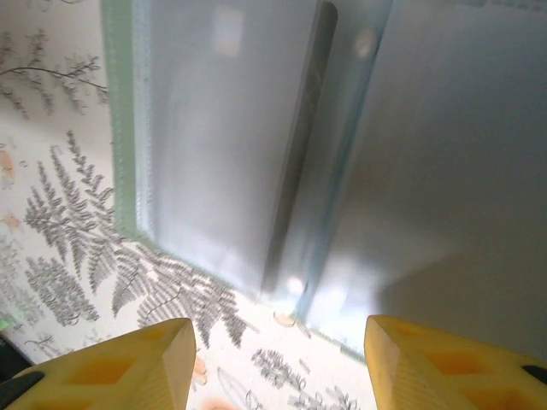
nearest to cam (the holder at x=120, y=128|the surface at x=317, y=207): The surface at x=317, y=207
